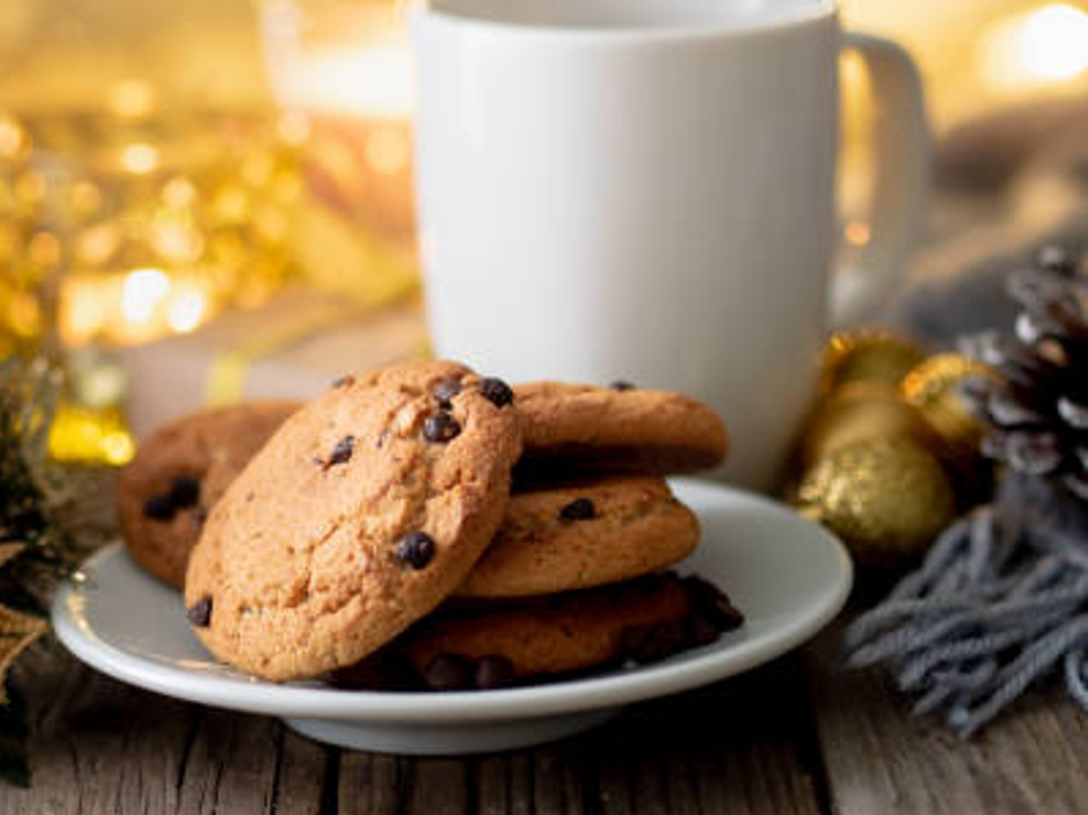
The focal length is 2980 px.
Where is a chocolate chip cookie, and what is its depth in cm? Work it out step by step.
Location: (552, 636)
Opposite edges: (339, 674), (732, 606)
Size in the image = √((732 - 339)² + (674 - 606)²) = 399 px
Actual size ≈ 7.3 cm
Depth = focal length · actual size / size in the image = 2980 · 7.3 / 399 = 54.5 cm
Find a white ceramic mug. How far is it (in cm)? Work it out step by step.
Location: (653, 186)
Opposite edges: (418, 94), (893, 279)
Size in the image = √((893 - 418)² + (279 - 94)²) = 510 px
Actual size ≈ 11.2 cm
Depth = focal length · actual size / size in the image = 2980 · 11.2 / 510 = 65.4 cm
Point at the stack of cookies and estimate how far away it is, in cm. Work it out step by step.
Location: (432, 527)
Opposite edges: (126, 532), (693, 527)
Size in the image = √((693 - 126)² + (532 - 527)²) = 567 px
Actual size ≈ 10.5 cm
Depth = focal length · actual size / size in the image = 2980 · 10.5 / 567 = 55.2 cm
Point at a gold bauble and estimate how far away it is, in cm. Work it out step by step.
Location: (879, 500)
Opposite edges: (800, 489), (955, 508)
Size in the image = √((955 - 800)² + (508 - 489)²) = 156 px
Actual size ≈ 3.4 cm
Depth = focal length · actual size / size in the image = 2980 · 3.4 / 156 = 64.9 cm
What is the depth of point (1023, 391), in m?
0.64
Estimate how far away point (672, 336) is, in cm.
65.5
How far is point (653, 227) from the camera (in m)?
0.65
